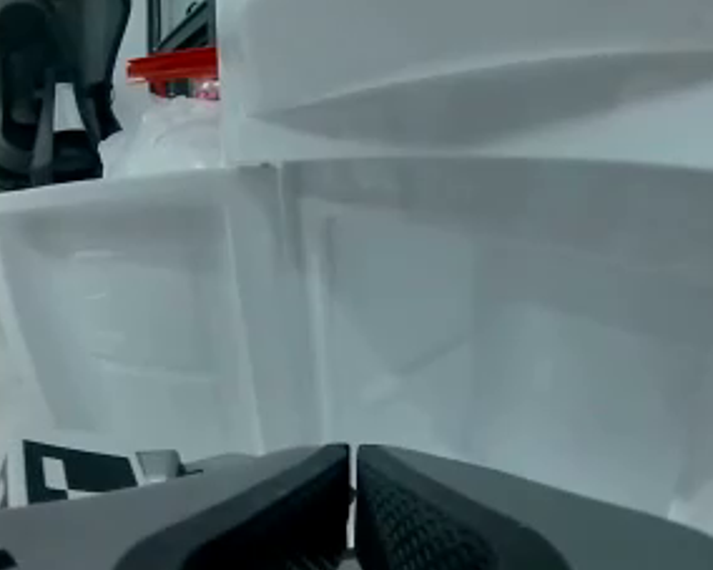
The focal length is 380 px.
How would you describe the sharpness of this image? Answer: The image is rather soft and blurry, with little fine detail visible.
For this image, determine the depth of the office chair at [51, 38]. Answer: 85.4 cm.
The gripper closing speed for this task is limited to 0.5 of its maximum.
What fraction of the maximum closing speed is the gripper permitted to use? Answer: 0.5 of the maximum
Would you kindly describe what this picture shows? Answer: The picture shows a two-fingered gripper in front of large white molded surfaces, with a dark chair and a red object in the upper left background.
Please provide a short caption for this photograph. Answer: Gripper facing white plastic surfaces
